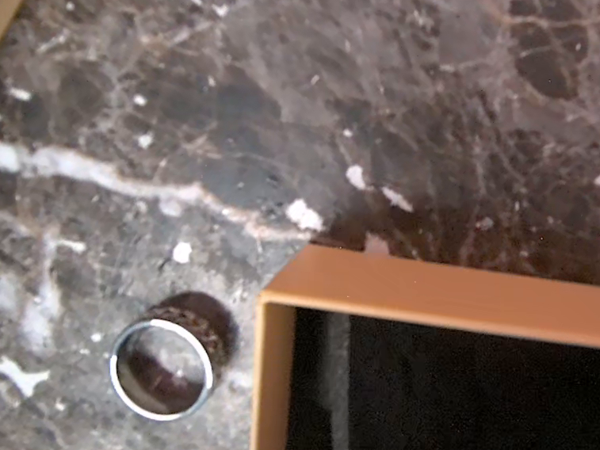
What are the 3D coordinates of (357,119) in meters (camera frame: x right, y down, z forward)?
(0.012, -0.020, 0.106)

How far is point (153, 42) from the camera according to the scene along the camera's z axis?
0.374 ft

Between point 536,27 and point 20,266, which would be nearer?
point 536,27

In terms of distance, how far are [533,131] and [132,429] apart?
10.9cm

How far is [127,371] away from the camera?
0.132 metres

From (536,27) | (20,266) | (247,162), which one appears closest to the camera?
(536,27)

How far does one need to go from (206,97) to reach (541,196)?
0.227 feet

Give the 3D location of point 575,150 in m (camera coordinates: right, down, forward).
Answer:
(0.054, -0.014, 0.095)

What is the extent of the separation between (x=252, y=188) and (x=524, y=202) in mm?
55

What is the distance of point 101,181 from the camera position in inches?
4.90

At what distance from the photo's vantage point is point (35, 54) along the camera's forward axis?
0.399 ft

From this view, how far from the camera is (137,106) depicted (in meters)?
0.118

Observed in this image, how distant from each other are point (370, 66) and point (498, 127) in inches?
1.08

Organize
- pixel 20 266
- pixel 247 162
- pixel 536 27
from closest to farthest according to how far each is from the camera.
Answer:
1. pixel 536 27
2. pixel 247 162
3. pixel 20 266

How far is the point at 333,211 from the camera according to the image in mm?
112

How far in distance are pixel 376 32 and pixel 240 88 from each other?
29mm

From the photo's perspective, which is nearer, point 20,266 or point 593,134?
point 593,134

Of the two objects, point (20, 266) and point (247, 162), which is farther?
point (20, 266)

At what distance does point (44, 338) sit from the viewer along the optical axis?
13.7 cm

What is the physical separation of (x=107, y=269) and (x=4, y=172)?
27mm

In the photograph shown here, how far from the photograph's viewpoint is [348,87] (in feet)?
0.344

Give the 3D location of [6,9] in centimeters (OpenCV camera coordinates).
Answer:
(-5.2, -3.8, 11.6)

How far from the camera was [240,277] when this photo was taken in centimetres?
12.1
